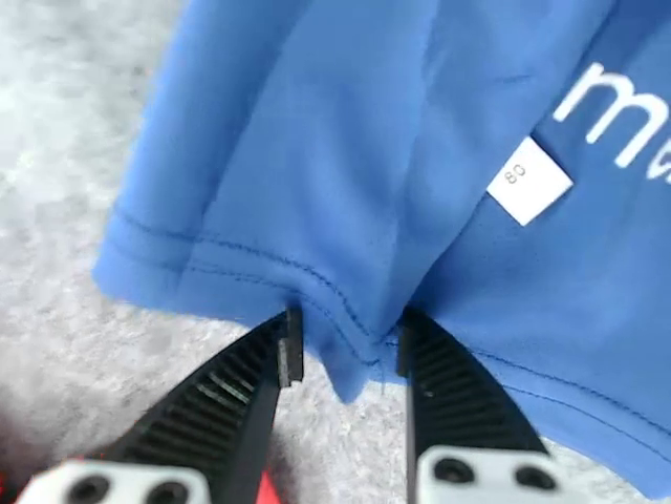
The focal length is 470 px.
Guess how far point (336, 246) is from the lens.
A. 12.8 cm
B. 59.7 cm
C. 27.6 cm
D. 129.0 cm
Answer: A.
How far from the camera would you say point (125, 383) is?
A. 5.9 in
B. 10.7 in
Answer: A.
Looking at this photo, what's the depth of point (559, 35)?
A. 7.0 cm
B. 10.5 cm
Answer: B.
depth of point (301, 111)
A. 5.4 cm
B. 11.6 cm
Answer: B.
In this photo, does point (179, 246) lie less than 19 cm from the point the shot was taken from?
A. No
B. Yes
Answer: B.
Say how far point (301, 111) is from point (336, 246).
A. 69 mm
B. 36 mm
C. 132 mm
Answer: B.
